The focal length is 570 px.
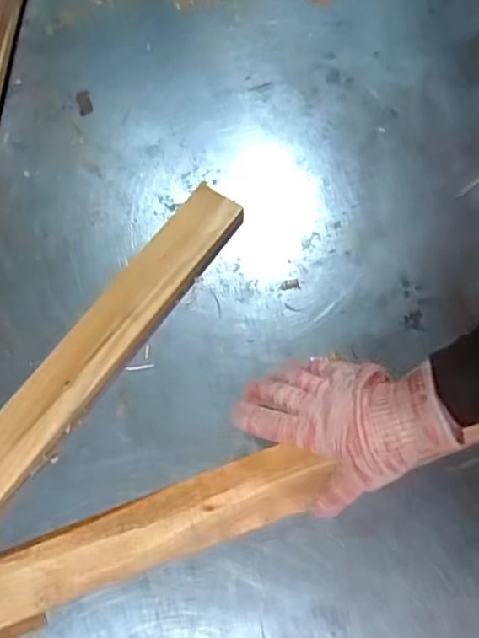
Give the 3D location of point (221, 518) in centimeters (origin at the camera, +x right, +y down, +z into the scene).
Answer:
(-1.6, 17.1, 48.1)

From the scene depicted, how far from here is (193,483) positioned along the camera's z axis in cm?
49.4

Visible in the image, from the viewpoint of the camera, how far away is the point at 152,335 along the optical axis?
0.575m

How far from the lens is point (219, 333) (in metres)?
0.585

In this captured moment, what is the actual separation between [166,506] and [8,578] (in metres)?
0.145

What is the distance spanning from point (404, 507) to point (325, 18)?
0.639 m

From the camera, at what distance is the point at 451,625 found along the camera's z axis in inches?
17.91

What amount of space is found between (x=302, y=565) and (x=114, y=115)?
1.849 feet

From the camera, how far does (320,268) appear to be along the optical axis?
61.0cm

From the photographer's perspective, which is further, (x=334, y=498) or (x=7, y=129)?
(x=7, y=129)

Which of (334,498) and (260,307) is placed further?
(260,307)

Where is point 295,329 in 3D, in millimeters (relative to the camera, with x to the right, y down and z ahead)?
(56, 12, 583)

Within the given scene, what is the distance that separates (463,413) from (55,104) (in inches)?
23.76

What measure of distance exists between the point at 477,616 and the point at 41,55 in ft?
2.643

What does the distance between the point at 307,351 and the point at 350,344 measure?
0.141 ft

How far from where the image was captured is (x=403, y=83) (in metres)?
0.721

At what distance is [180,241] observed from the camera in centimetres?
61.8

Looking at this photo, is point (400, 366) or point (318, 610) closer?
point (318, 610)

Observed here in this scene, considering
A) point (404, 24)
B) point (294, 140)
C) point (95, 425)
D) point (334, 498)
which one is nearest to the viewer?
point (334, 498)

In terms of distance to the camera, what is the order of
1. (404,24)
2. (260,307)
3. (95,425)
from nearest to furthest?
(95,425), (260,307), (404,24)

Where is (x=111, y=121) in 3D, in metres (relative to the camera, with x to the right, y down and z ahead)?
(-0.160, -0.244, 0.719)

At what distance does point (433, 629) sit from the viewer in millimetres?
454

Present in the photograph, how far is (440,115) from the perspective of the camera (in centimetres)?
69.7
